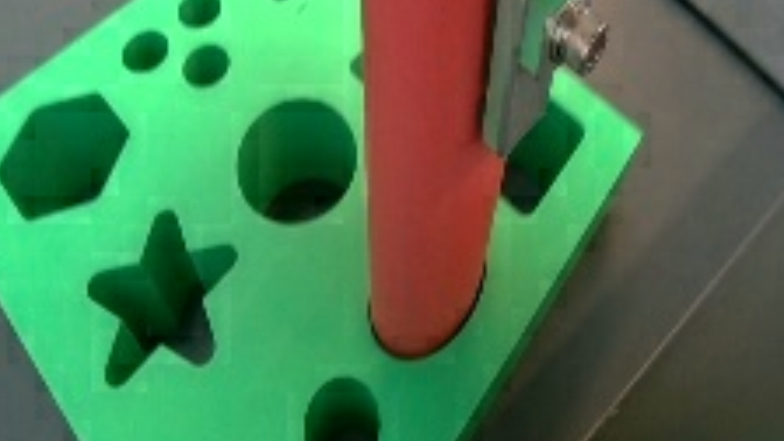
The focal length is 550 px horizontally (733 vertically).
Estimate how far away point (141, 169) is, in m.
0.236
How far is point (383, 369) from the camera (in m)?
0.202
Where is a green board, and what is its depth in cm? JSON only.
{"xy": [85, 299], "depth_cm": 20.8}
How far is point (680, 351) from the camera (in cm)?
24.6
